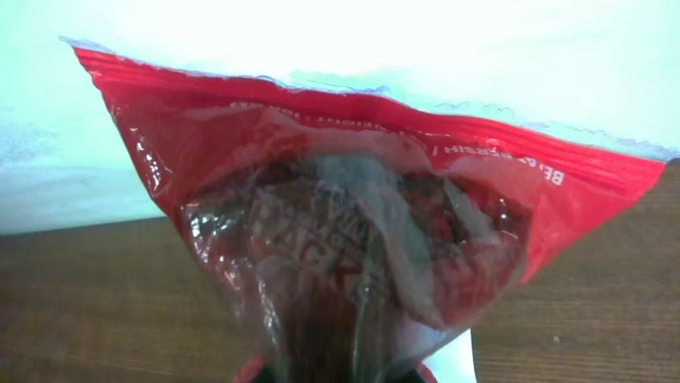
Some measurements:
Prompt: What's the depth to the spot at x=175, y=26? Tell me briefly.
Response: 192 millimetres.

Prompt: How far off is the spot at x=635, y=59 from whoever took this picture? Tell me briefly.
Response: That's 173 millimetres.

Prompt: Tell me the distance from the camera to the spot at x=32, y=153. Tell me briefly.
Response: Estimated at 328 millimetres.

